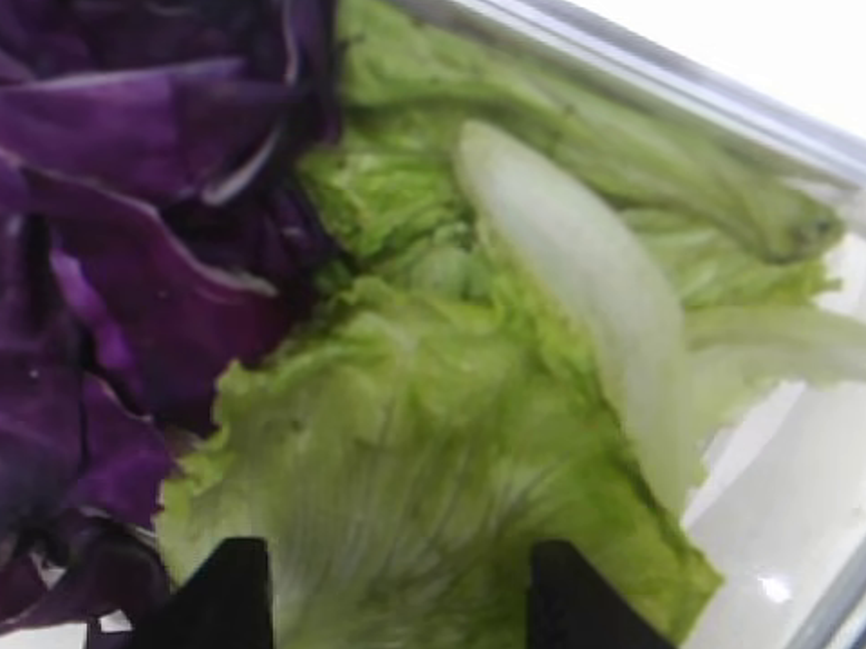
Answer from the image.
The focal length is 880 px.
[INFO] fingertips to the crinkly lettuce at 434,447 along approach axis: 0.4 in
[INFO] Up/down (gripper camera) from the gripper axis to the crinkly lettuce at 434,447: up
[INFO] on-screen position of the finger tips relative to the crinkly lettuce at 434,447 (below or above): below
